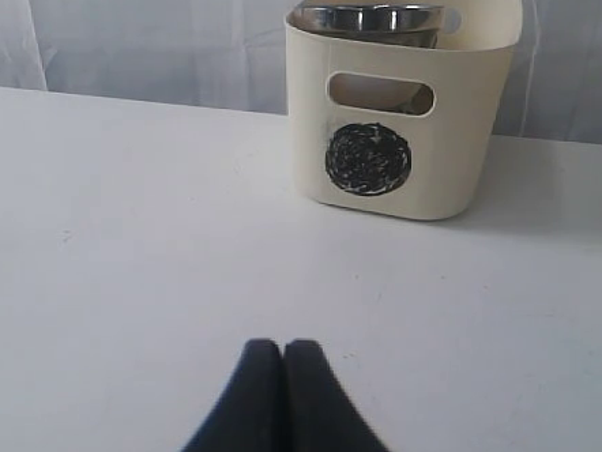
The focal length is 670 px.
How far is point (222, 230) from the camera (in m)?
0.571
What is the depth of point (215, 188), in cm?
64.0
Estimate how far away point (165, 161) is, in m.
0.694
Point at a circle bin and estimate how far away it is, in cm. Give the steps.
Position in the image: (403, 97)
Edge pixels: (288, 88), (498, 105)
Size in the image = sqrt((498 - 288)^2 + (105 - 88)^2) = 211 px
Physical size ≈ 18.0 cm
Distance = focal length * physical size / size in the image = 670 * 18.0 / 211 = 57.2 cm
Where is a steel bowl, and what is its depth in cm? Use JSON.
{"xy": [367, 19], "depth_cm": 69.2}
